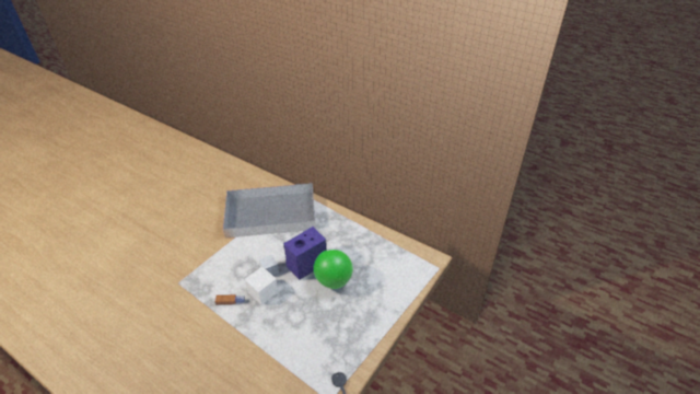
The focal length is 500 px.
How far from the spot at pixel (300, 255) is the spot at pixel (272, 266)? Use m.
0.067
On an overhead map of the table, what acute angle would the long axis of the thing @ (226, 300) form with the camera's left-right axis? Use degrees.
1
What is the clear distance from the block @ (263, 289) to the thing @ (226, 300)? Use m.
0.011
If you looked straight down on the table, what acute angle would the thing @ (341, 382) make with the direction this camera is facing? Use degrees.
18
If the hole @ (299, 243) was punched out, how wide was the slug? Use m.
0.021
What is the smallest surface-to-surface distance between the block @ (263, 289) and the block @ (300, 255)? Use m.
0.043
